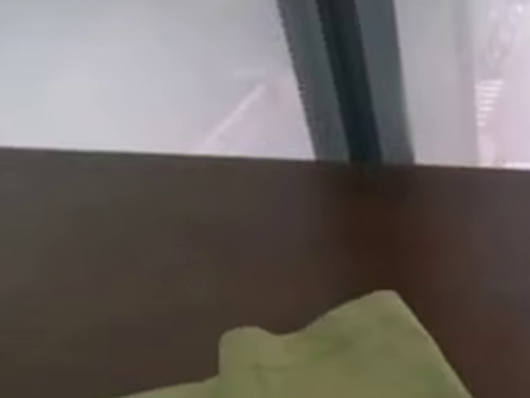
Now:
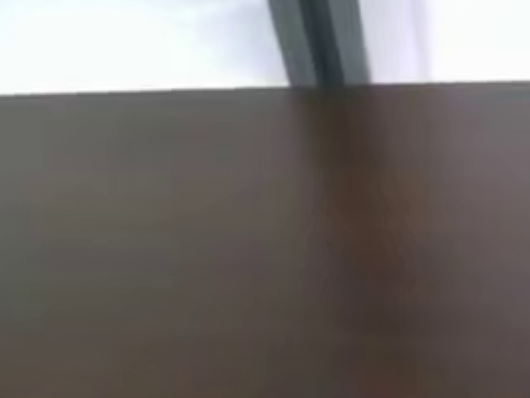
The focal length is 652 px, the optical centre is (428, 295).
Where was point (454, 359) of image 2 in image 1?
out of view
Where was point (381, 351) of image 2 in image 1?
out of view
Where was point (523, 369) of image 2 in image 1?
out of view
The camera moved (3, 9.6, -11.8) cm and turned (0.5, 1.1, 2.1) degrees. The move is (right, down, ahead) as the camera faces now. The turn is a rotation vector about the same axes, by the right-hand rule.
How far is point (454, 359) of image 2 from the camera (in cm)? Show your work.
In image 1: out of view, so can't triangulate
Estimated depth ≈ 28.8 cm
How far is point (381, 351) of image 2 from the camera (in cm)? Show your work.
In image 1: out of view, so can't triangulate
Estimated depth ≈ 29.8 cm
